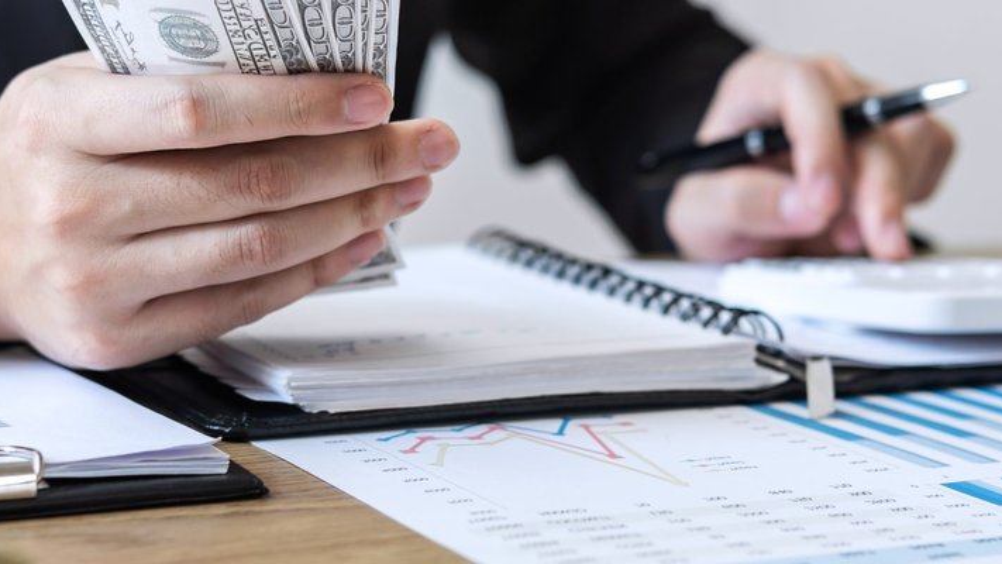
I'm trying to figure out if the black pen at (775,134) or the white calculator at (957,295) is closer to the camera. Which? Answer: The white calculator.
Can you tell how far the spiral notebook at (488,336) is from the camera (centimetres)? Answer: 64.9cm.
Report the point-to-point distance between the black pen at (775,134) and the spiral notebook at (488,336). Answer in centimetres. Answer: 27.5cm.
